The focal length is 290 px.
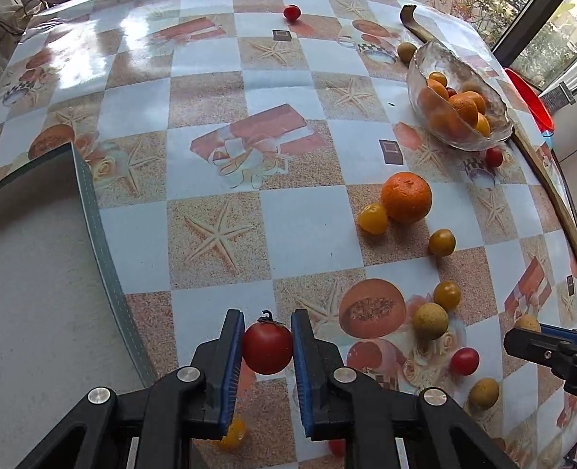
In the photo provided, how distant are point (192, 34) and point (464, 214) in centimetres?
32.9

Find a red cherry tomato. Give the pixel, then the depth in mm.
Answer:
(267, 347), 103 mm

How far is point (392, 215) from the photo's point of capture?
206mm

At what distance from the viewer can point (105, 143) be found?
0.655 ft

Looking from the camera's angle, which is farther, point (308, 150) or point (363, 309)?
point (308, 150)

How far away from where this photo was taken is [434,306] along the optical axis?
0.183 m

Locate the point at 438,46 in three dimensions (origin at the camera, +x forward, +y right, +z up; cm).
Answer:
(24.3, 16.6, 20.4)

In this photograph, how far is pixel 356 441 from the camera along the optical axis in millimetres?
51

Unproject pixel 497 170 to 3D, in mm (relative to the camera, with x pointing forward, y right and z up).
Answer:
(269, 240, 74)

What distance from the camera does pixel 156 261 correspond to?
18.0cm

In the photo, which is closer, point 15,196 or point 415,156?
point 15,196

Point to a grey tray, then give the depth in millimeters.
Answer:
[26, 298], 147 millimeters

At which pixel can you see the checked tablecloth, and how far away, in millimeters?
[217,107], 226 millimeters

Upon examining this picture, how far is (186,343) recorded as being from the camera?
16.8 cm

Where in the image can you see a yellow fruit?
[234, 435]

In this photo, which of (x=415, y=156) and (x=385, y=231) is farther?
(x=415, y=156)

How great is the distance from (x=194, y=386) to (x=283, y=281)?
12.5cm

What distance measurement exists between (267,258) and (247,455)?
13.4 cm

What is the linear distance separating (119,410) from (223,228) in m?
0.146

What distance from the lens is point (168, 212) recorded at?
19.2 centimetres

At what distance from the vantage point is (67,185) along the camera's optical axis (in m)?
0.180
